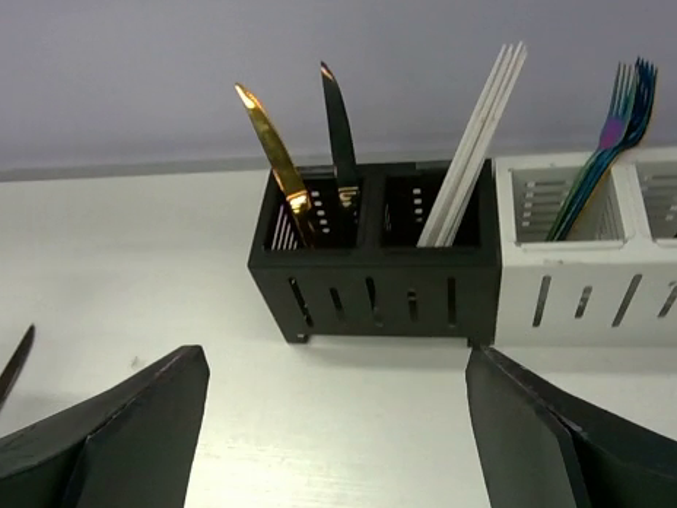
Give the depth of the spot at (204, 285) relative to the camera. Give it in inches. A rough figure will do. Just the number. 24
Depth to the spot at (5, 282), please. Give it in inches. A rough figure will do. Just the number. 26
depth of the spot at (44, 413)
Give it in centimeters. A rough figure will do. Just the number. 55
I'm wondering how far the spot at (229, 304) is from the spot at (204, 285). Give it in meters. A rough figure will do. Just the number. 0.04
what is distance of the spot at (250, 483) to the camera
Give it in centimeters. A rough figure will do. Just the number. 47
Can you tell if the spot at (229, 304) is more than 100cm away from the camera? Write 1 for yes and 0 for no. 0
